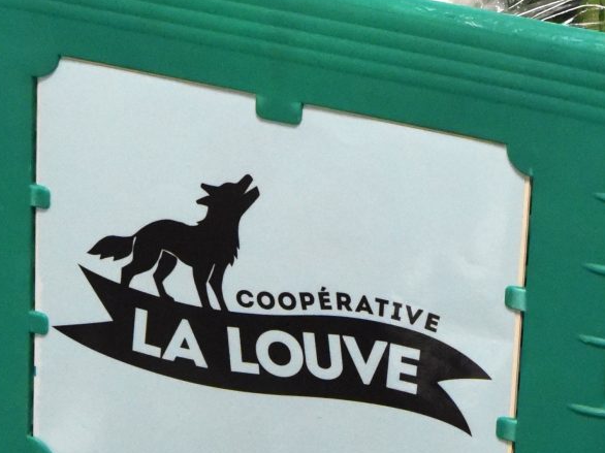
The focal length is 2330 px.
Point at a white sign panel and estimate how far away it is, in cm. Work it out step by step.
Pixel: (279, 305)
Opposite edges: (37, 170), (507, 449)
Size in the image = √((507 − 37)² + (449 − 170)²) = 547 px
Real size ≈ 33.2 cm
Distance from the camera = focal length × real size / size in the image = 2330 × 33.2 / 547 = 141.4 cm
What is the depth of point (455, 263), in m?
1.37
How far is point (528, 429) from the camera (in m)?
1.40
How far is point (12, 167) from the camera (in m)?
1.44
